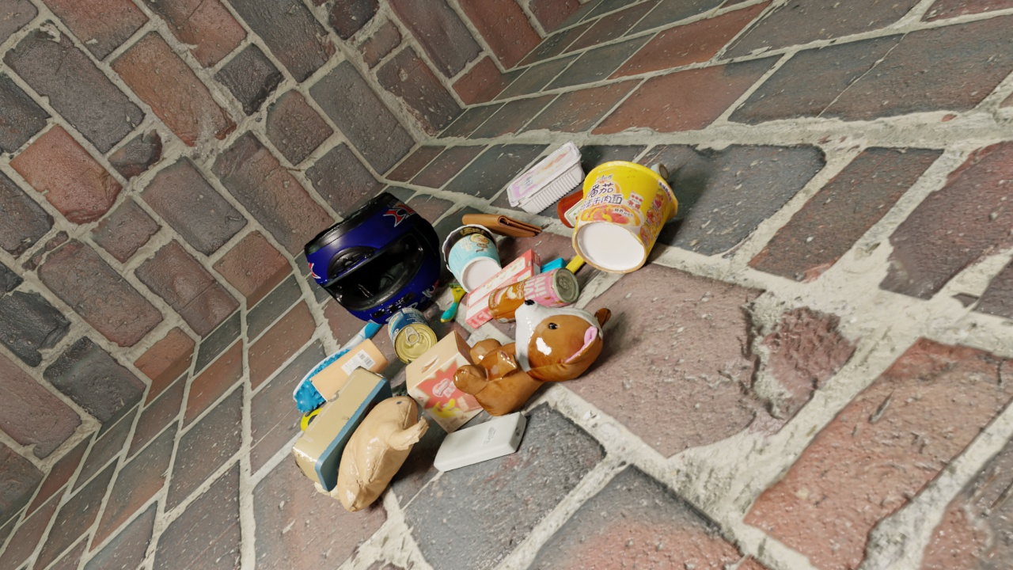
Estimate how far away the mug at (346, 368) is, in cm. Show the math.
Edges: (320, 393), (380, 351)
Actual size ~ 12.8 cm
Apparent size = sqrt((380 - 320)**2 + (393 - 351)**2) = 73 px
Focal length ~ 730 px
Depth = focal length * actual size / apparent size = 730 * 12.8 / 73 = 128.0 cm
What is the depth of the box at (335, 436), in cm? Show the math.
Edges: (374, 372), (307, 477)
Actual size ~ 18.0 cm
Apparent size = sqrt((374 - 307)**2 + (477 - 372)**2) = 125 px
Depth = focal length * actual size / apparent size = 730 * 18.0 / 125 = 105.1 cm
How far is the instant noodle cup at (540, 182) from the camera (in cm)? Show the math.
Edges: (510, 205), (581, 155)
Actual size ~ 17.9 cm
Apparent size = sqrt((581 - 510)**2 + (205 - 155)**2) = 87 px
Depth = focal length * actual size / apparent size = 730 * 17.9 / 87 = 150.2 cm
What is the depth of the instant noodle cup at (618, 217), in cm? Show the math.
Edges: (622, 160), (622, 273)
Actual size ~ 16.3 cm
Apparent size = 273 - 160 = 113 px
Depth = focal length * actual size / apparent size = 730 * 16.3 / 113 = 105.3 cm
